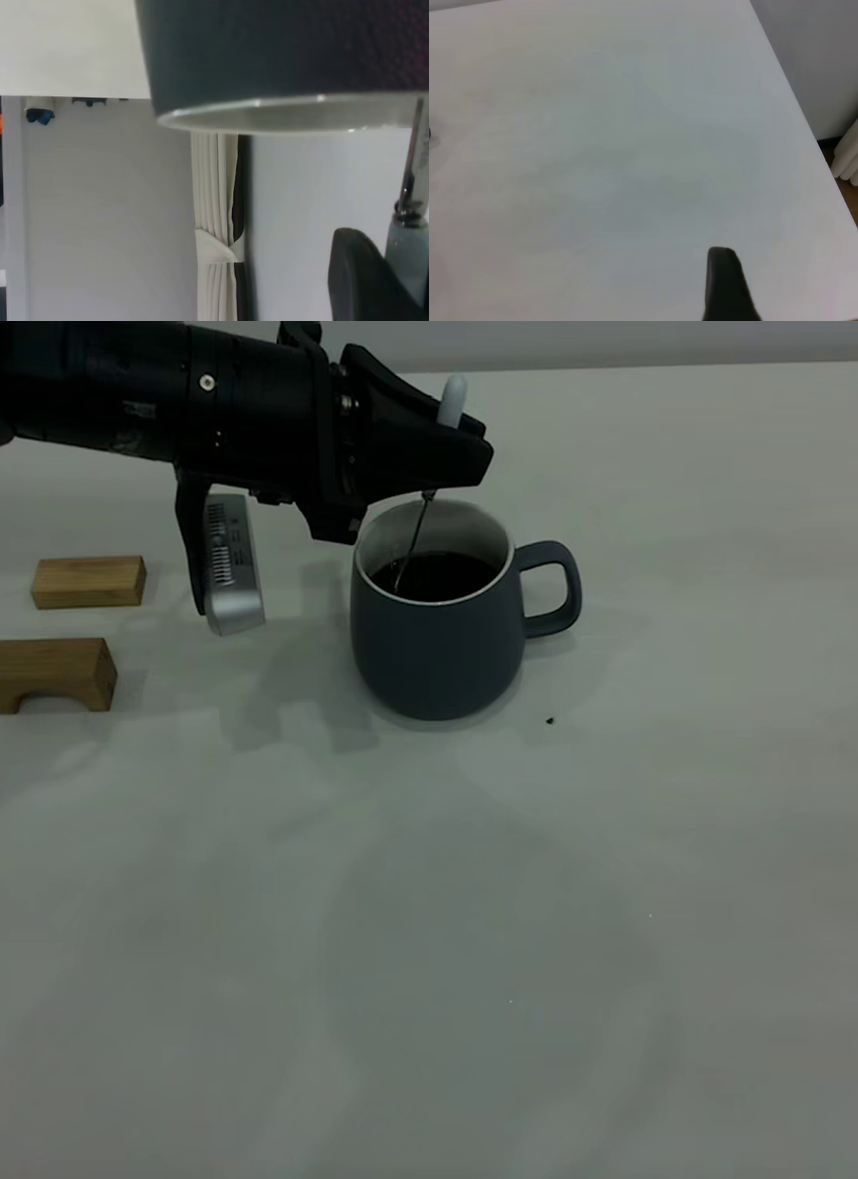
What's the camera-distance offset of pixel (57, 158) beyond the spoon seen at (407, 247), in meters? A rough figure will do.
1.3 metres
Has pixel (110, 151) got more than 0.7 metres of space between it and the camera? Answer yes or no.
Yes
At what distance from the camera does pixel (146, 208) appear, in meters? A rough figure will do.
1.4 metres
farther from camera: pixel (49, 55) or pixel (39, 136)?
Pixel (39, 136)
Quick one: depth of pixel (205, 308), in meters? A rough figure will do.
1.2 metres
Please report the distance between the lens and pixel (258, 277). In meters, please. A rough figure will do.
1.1 metres
